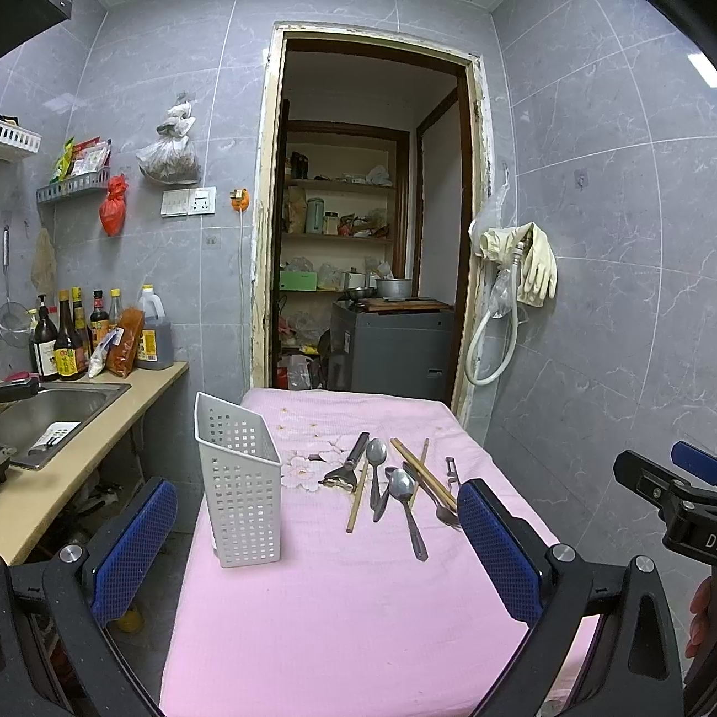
How distant is the white perforated utensil holder at column 243, row 486 from the open doorway at column 367, row 221, in cm? Just the number. 221.8
The white perforated utensil holder width, in cm? Just the number. 7.1
Is the sink nearer the camera than the pink-clothed table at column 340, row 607, or is it the reverse? pink-clothed table
From the camera's point of view, which is nearer: the counter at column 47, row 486 or the white perforated utensil holder? white perforated utensil holder
